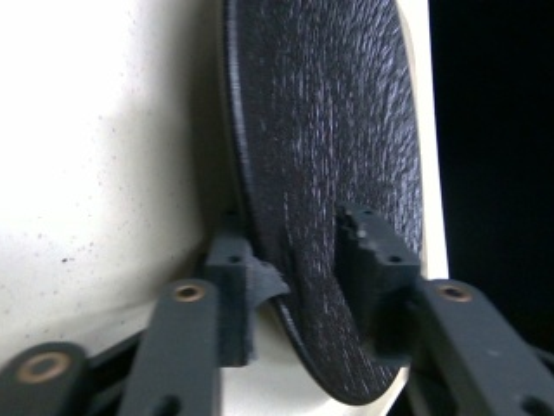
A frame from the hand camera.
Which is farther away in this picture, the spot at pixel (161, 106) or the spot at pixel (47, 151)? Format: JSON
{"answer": "spot at pixel (161, 106)"}
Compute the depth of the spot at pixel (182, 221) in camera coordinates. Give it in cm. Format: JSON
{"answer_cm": 9.4}
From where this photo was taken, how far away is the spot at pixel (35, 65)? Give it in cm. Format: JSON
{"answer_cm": 6.7}
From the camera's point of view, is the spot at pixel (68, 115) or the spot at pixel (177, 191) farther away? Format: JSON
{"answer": "spot at pixel (177, 191)"}
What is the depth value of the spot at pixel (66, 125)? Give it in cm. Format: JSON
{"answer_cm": 7.2}
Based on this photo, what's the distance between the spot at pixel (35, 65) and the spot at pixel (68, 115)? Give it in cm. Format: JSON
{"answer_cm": 1.0}
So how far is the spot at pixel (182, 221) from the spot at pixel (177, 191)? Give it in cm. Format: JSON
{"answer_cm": 0.8}
